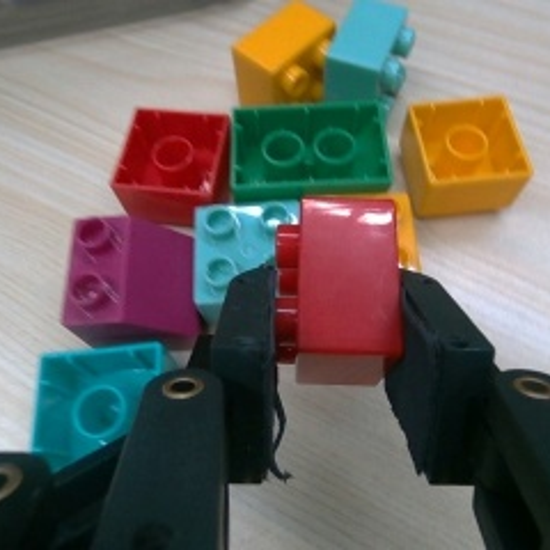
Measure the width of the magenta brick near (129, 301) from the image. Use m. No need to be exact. 0.03
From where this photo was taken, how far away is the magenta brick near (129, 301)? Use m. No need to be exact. 0.13
